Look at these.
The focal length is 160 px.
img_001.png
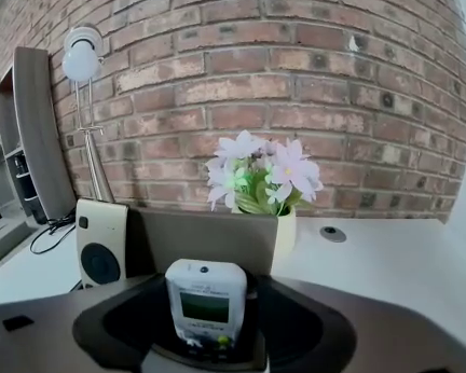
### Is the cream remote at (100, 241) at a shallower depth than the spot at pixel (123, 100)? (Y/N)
Y

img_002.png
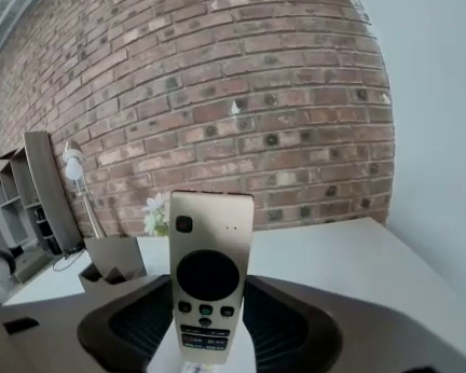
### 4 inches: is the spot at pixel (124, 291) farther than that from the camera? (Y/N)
N

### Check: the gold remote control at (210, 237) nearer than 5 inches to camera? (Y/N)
Y

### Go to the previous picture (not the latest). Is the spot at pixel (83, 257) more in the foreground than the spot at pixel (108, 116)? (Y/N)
Y

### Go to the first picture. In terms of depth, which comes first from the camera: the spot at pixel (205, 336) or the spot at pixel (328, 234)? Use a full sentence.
In the depth comparison of the spot at pixel (205, 336) and the spot at pixel (328, 234), the closer one is the spot at pixel (205, 336).

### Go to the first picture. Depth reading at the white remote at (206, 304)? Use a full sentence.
The white remote at (206, 304) sits 3.3 inches from the camera.

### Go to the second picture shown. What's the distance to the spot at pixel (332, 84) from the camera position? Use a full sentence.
The estimated depth of the spot at pixel (332, 84) from the camera is 16.6 inches.

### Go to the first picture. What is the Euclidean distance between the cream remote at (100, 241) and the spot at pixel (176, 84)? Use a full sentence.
The segment joining the cream remote at (100, 241) and the spot at pixel (176, 84) has a length of 13.9 inches.

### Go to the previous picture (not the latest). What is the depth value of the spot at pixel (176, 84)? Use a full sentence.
The spot at pixel (176, 84) sits 12.4 inches from the camera.

